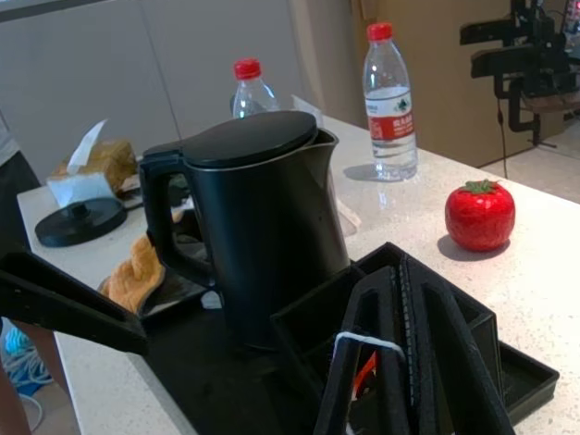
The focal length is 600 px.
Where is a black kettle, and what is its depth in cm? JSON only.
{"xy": [255, 163], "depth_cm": 47.9}
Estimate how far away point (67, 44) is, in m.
2.034
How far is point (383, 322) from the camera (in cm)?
11.3
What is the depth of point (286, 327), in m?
0.501
